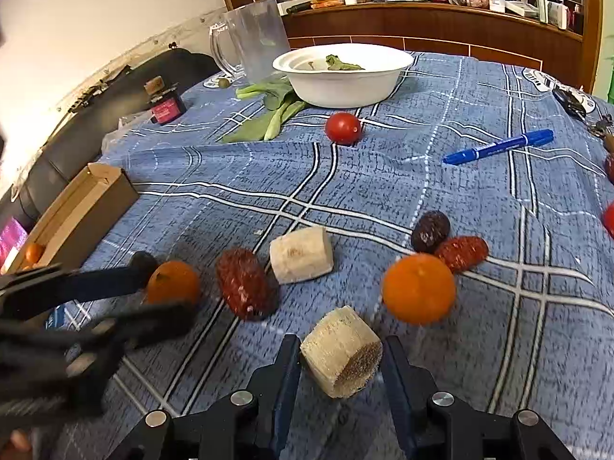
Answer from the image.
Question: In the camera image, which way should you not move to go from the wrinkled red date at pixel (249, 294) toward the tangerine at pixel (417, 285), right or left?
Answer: left

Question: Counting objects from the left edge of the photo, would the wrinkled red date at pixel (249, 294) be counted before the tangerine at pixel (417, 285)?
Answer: yes

